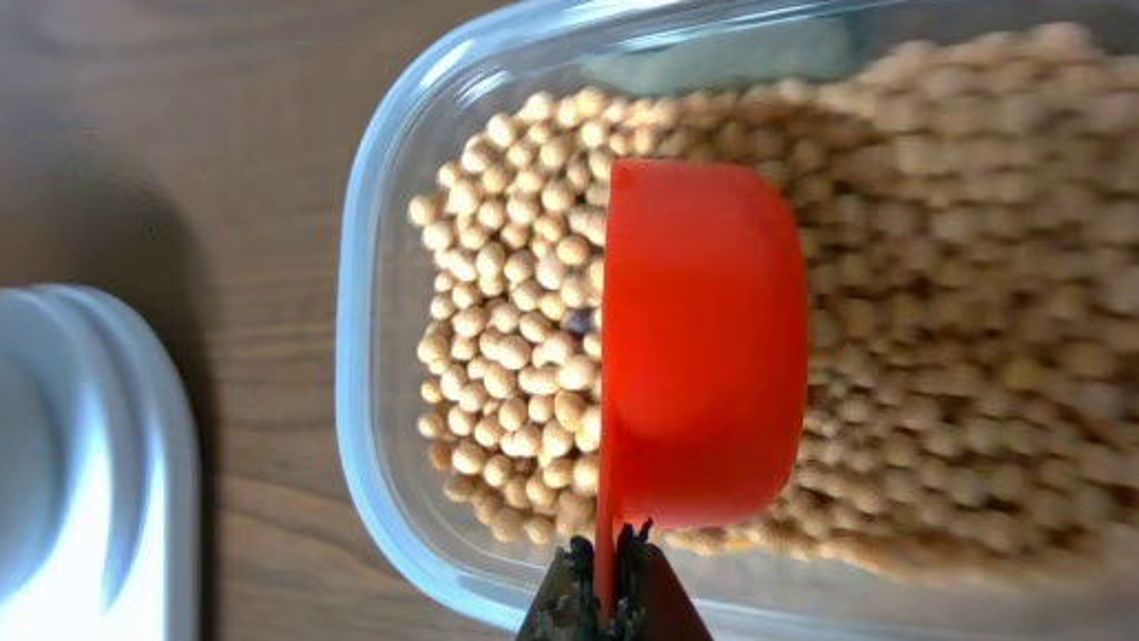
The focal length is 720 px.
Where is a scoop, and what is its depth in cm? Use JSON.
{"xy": [706, 266], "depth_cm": 9.9}
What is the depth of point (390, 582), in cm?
23.3
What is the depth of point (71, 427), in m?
0.246
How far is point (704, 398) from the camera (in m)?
0.096
